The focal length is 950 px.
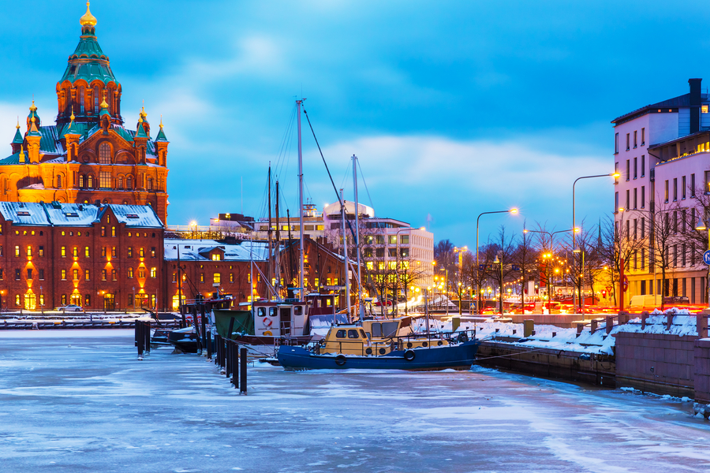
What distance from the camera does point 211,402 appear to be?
30.9 m

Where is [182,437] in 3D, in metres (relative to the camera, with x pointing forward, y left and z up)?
(22.75, 4.10, -4.78)

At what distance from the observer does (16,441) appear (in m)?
21.8

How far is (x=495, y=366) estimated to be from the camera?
54.2 m

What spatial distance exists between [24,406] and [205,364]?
24.3 m

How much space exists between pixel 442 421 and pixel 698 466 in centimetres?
828

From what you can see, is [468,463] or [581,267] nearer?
[468,463]

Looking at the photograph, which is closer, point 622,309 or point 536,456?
point 536,456

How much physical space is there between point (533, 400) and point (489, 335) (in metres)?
26.7

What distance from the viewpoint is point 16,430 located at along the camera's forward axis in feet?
78.1

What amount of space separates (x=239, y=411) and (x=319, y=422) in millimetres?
3442

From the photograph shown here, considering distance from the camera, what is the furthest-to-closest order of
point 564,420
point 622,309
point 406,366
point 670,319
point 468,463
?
point 622,309
point 406,366
point 670,319
point 564,420
point 468,463

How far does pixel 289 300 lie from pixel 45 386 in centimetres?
2430

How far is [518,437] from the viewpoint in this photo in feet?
74.0

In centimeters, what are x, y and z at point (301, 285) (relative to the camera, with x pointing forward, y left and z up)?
(6213, 347, -321)

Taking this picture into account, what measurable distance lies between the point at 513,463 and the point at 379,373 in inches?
1034

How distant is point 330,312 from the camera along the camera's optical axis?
6924cm

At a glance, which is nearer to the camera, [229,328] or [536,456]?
[536,456]

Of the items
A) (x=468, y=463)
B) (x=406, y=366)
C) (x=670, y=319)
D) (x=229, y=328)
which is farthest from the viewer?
(x=229, y=328)

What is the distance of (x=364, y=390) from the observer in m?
35.7

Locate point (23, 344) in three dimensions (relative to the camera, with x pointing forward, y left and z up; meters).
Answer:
(77.12, 26.69, -8.67)

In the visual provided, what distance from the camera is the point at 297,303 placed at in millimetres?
59165

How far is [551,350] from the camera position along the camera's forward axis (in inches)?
1826
